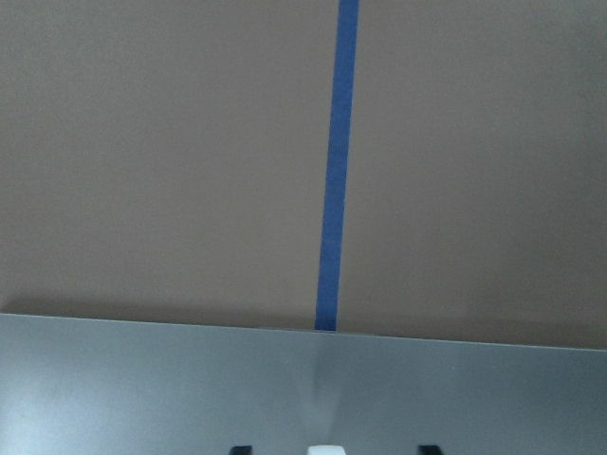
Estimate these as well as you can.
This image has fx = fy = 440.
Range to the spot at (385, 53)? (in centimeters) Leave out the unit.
22.2
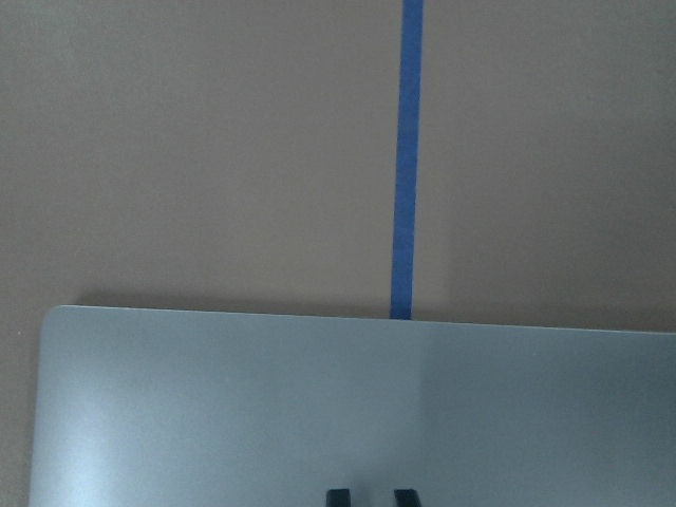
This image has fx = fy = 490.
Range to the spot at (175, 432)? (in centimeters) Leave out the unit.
22.1
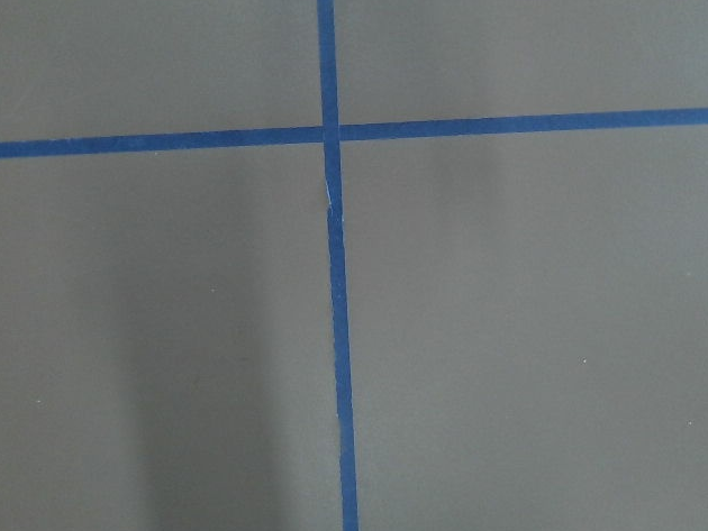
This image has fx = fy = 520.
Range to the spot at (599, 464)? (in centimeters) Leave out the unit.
34.1
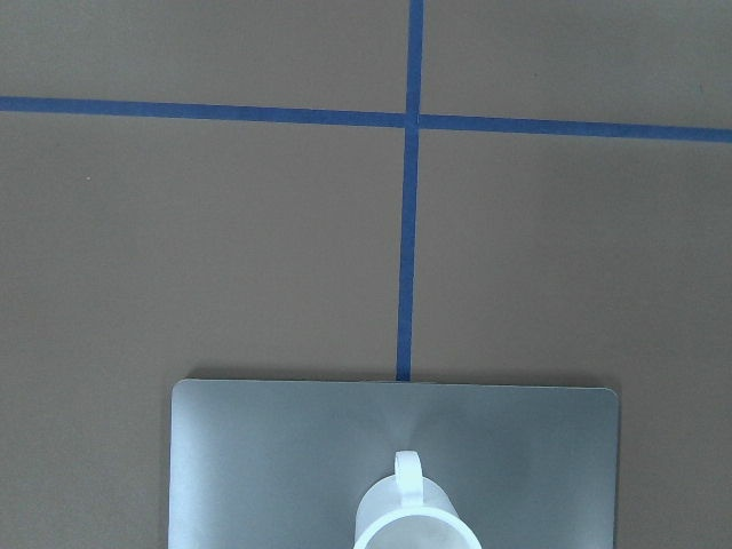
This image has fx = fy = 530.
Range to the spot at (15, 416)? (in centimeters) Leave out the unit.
36.6
